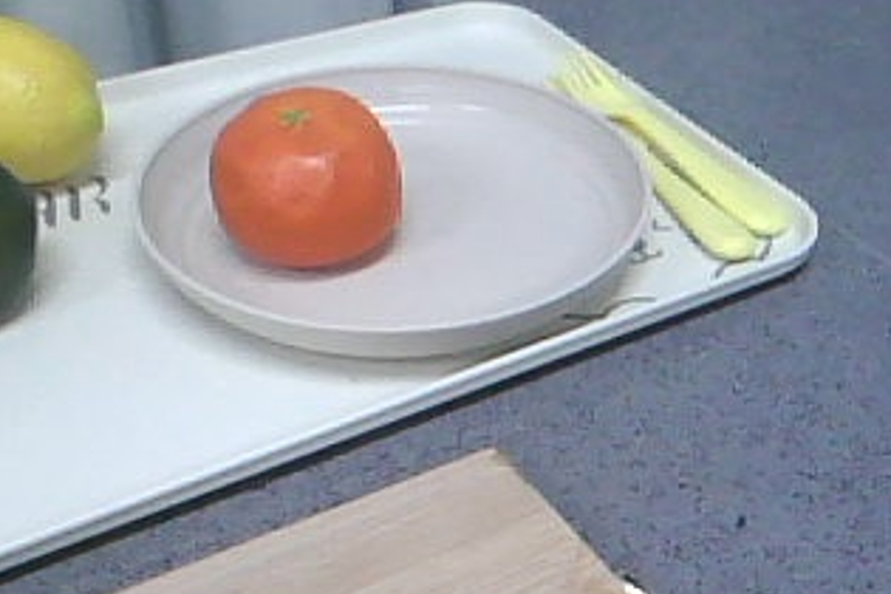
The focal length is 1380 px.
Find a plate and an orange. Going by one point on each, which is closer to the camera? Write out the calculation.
Plate: at (524, 188), depth ≈ 60.0 cm
Orange: at (304, 159), depth ≈ 50.0 cm
Comparison: 50.0 < 60.0
Closer to the camera: orange
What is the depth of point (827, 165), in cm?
63.9
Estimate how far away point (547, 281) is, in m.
0.547
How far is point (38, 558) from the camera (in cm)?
42.6
